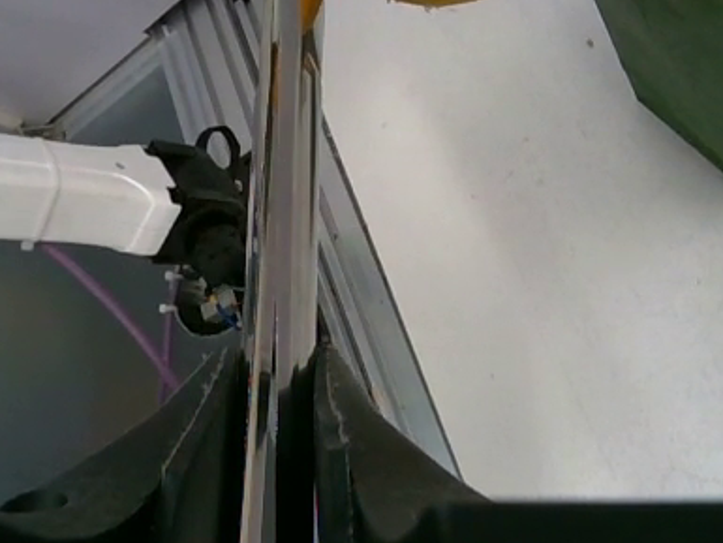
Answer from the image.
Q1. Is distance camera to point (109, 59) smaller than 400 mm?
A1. No.

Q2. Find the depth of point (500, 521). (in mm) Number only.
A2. 34

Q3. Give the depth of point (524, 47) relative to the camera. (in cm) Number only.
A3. 56.0

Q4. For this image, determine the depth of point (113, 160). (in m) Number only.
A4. 0.480

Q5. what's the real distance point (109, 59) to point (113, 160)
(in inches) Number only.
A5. 14.1

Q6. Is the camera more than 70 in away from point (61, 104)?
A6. No.

